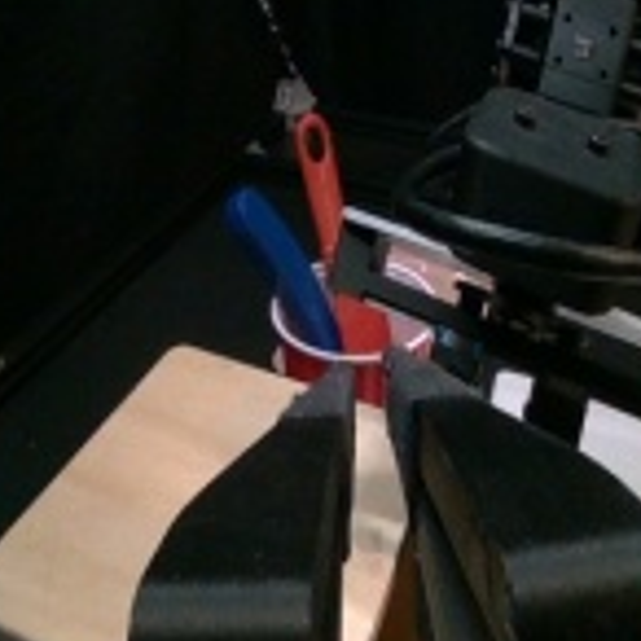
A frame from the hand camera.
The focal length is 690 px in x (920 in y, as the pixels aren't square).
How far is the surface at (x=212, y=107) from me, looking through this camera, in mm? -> Estimated at 787 millimeters.
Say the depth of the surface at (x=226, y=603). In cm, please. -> Roughly 7.4 centimeters from the viewpoint.
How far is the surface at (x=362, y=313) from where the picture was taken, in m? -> Close to 0.432 meters.
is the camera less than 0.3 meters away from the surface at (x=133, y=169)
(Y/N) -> N
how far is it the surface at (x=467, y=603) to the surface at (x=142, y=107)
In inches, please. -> About 24.7 inches.
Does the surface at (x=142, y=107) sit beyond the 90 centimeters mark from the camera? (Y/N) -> N
